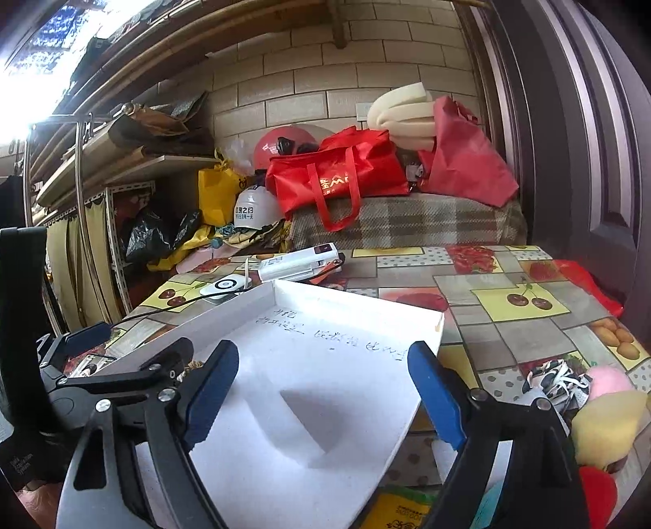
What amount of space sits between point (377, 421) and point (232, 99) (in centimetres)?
127.7

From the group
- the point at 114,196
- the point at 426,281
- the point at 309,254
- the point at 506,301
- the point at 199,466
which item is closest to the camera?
the point at 199,466

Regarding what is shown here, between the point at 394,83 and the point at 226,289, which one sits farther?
the point at 394,83

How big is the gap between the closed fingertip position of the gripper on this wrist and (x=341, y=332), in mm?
173

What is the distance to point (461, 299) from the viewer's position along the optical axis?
340 millimetres

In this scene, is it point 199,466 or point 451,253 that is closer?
point 199,466

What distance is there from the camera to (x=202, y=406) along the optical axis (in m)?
0.074

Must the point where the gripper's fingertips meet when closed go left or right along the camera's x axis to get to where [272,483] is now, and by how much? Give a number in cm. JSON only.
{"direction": "left", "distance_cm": 3.5}

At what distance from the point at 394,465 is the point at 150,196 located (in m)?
1.276

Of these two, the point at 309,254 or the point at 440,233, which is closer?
the point at 309,254

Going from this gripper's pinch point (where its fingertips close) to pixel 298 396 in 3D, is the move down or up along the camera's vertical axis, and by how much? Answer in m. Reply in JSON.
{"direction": "down", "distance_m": 0.071}

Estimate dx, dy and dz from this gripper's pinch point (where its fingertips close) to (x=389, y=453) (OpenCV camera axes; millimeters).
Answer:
(46, 91, 12)

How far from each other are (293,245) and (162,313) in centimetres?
46.3

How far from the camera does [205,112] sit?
3.081 ft

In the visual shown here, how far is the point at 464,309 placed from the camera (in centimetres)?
31.6

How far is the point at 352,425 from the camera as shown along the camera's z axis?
0.561ft

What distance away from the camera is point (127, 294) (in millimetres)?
827

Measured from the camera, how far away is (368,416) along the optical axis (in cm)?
17.7

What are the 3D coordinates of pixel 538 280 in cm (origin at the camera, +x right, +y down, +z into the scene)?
(41.6, 1.0, 35.0)

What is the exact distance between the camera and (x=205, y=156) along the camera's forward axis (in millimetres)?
863

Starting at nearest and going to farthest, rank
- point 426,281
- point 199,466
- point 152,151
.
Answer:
point 199,466, point 426,281, point 152,151

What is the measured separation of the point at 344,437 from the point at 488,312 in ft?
0.866

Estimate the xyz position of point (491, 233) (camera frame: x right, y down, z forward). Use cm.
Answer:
(47.0, -11.7, 57.9)

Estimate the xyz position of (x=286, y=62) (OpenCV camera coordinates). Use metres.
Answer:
(-0.165, -0.950, 0.814)

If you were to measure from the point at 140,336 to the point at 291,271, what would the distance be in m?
0.280

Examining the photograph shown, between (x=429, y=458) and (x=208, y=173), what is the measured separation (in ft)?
3.079

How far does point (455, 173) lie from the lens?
583 millimetres
